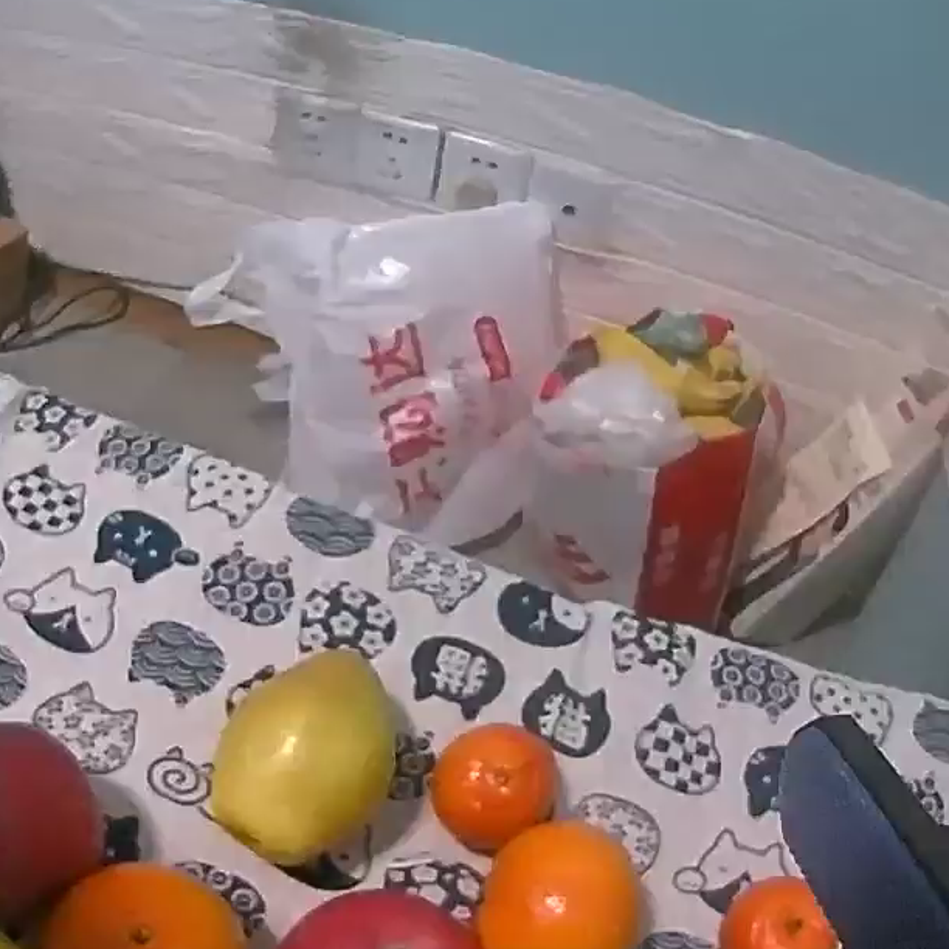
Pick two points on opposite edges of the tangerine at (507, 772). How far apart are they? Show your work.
Physical size ≈ 4.8 cm
Edge pixels: (438, 818), (547, 747)
Size in pixels = sqrt((547 - 438)^2 + (818 - 747)^2) = 130 px
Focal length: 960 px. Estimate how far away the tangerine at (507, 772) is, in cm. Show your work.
Depth = focal length * physical size / size in pixels = 960 * 4.8 / 130 = 35.4 cm
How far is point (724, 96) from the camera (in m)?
0.722
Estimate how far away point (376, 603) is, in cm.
41.1
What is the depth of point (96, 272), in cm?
113.5
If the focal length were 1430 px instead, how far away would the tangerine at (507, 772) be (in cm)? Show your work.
Depth = focal length * physical size / size in pixels = 1430 * 4.8 / 130 = 52.8 cm
